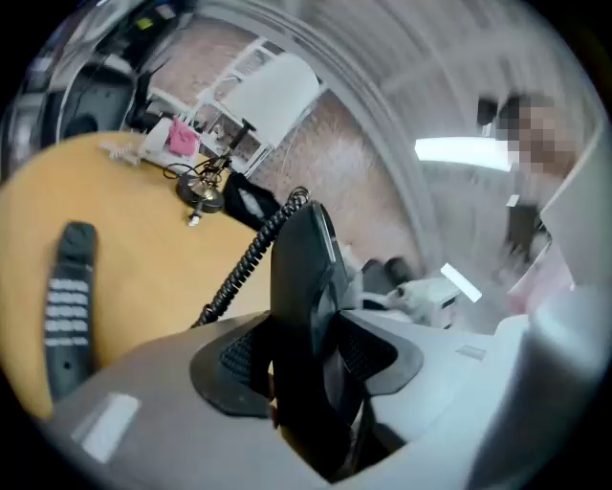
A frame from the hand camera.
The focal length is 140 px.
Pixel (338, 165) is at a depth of 2.23 metres.
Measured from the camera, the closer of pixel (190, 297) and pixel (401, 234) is pixel (190, 297).
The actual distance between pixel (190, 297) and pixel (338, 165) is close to 2.60 metres.
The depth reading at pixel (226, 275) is 0.23 metres.
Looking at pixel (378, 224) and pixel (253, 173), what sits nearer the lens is pixel (253, 173).
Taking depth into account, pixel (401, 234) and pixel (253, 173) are 3.48 metres apart.
